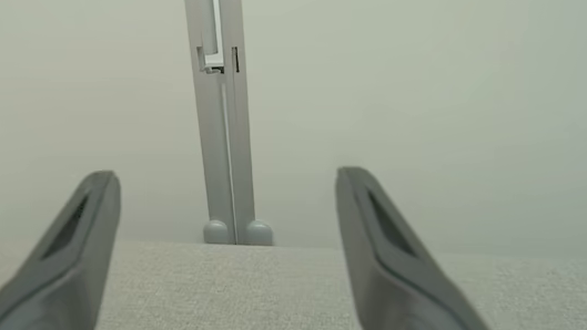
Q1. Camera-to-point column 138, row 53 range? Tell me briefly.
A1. Maybe 74.1 centimetres.

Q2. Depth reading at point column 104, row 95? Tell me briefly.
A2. Roughly 76.8 centimetres from the viewpoint.

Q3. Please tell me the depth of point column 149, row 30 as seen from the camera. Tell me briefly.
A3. Its depth is about 72.7 centimetres.

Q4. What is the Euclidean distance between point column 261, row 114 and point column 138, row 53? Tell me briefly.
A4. 19.3 centimetres or so.

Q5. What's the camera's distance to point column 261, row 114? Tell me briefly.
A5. About 75.2 centimetres.

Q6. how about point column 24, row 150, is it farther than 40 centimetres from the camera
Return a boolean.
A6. true

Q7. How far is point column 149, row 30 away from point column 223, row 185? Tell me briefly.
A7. 24.7 centimetres

